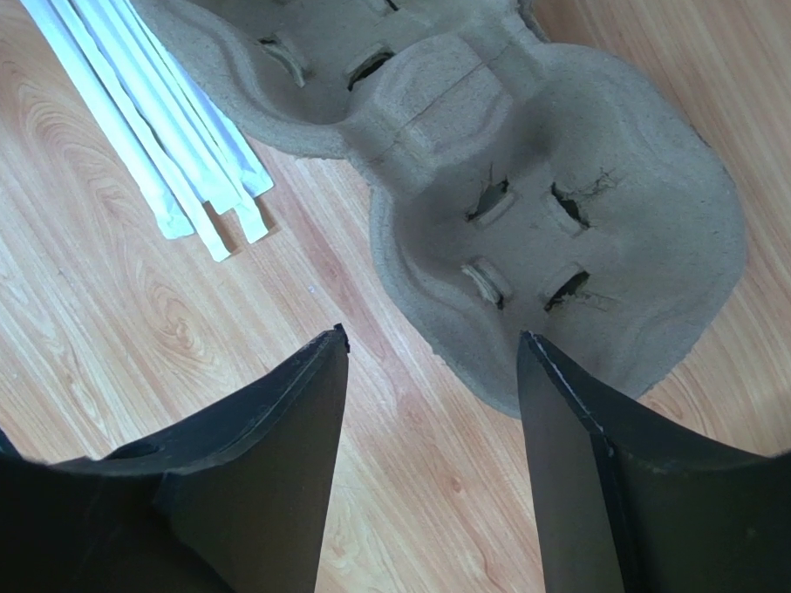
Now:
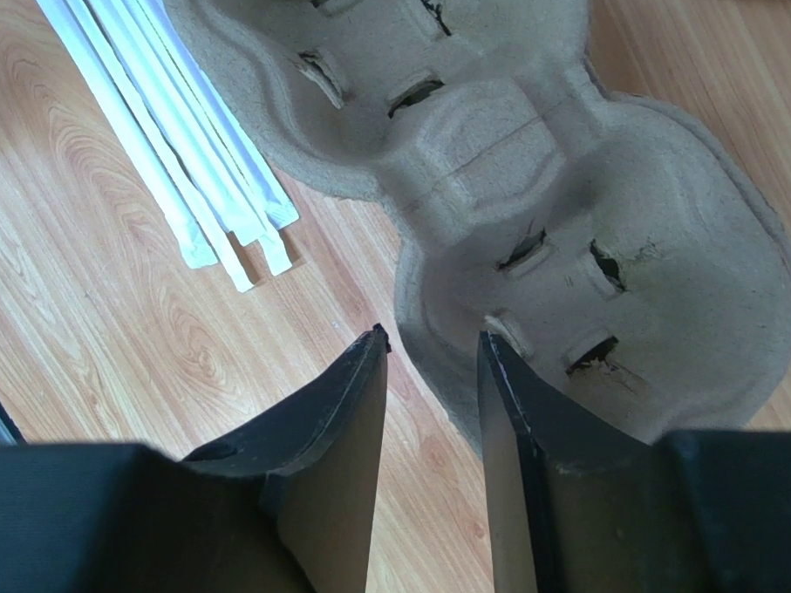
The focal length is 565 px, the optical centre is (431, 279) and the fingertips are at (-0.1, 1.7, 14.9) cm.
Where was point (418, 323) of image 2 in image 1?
[395, 271]
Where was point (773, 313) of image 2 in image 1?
[723, 218]
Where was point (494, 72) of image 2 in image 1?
[439, 33]
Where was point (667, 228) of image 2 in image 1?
[616, 155]
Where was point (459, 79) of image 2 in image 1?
[408, 45]
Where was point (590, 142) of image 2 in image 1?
[535, 84]
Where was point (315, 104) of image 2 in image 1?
[278, 77]
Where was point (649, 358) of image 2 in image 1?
[618, 283]
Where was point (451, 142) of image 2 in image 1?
[405, 94]
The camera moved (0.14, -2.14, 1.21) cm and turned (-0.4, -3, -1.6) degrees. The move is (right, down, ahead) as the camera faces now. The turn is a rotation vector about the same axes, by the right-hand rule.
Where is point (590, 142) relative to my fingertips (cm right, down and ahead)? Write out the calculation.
In image 1: (535, 84)
Lens distortion: small
With the camera's turn undone = (535, 84) rotated by (0.4, 3, 1.6) degrees = (572, 81)
Parallax in y = 81 - 142 = -61 px
Pixels from centre = 81 - 279 = -198 px
Depth = (focal length * move down - pixels from centre * move ahead) / parallax = (565 * (-2.14) - (-198) * 1.21) / (-61) = (-1209.1 - (-239.58)) / (-61) = -969.52 / (-61) = 15.9 cm
Right of the camera = (x - centre x) * depth / focal length = (590 - 431) * 15.9 / 565 = 4.5 cm
Down from the camera = (y - centre y) * depth / focal length = (142 - 279) * 15.9 / 565 = -3.9 cm
Offset = (right, down, depth) - fingertips = (4.5, -3.9, 15.9) - (-0.1, 1.7, 14.9) = (4.6, -5.6, 1.0) cm
Between the fingers? no
